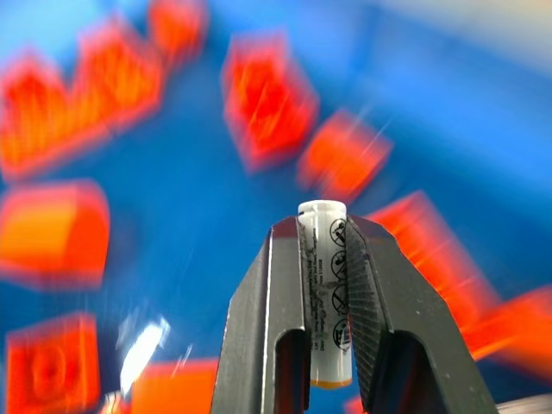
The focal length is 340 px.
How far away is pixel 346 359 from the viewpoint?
0.083 metres

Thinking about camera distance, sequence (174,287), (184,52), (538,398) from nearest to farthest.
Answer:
1. (538,398)
2. (174,287)
3. (184,52)

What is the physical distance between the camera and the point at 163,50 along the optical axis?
201 mm

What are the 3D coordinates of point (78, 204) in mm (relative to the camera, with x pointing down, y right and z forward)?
(-1, -88, 155)

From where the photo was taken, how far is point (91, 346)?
13.9cm

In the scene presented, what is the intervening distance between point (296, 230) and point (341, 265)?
0.016 metres

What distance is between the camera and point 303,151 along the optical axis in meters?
0.165

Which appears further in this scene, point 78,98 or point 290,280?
point 78,98

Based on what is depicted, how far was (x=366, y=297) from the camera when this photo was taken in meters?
0.069

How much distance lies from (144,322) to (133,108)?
0.116 m

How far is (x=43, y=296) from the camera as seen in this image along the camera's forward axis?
0.149m

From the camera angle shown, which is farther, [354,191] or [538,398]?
[354,191]

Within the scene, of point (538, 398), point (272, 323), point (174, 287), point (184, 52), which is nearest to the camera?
point (272, 323)

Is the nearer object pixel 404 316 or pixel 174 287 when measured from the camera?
pixel 404 316

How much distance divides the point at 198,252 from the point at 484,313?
0.121 meters

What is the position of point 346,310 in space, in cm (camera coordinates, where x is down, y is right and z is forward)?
(2.6, 1.9, 8.7)

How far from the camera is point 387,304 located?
2.44 inches

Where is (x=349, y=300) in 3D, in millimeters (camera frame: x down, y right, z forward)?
(23, 19, 84)

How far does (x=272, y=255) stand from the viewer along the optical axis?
0.076 meters

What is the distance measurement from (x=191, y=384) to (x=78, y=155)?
0.428 ft

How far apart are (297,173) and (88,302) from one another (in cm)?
11.0

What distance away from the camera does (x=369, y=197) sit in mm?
155

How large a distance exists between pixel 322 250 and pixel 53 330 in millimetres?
123
